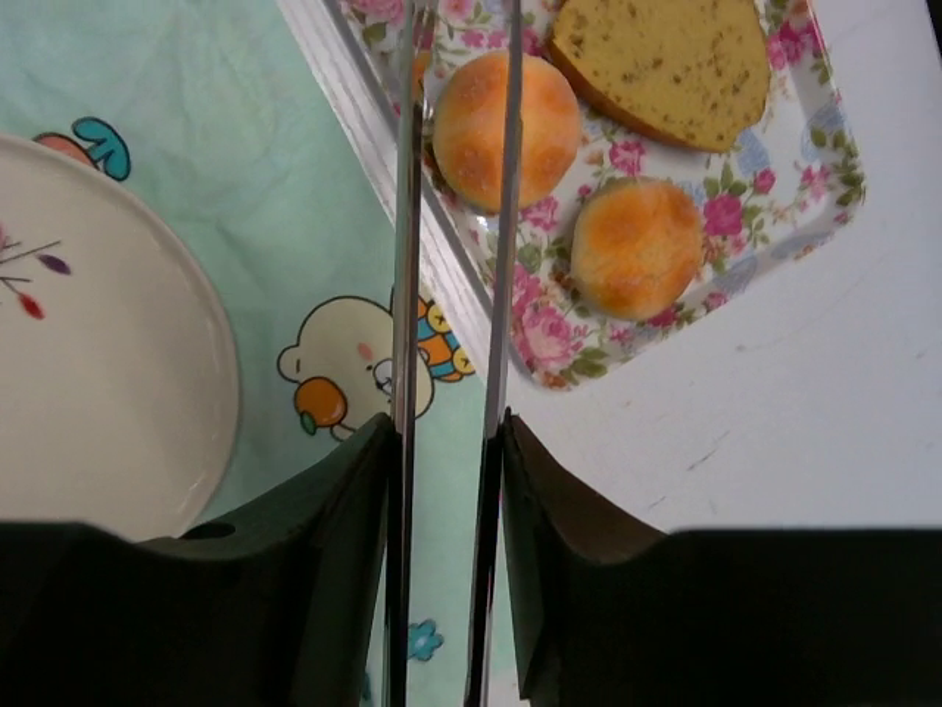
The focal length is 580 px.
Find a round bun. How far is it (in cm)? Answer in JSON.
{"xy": [639, 236], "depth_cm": 26.0}
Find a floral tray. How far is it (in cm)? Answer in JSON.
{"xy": [773, 198], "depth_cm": 31.2}
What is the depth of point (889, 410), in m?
0.360
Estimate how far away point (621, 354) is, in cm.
29.8
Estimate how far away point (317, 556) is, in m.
0.073
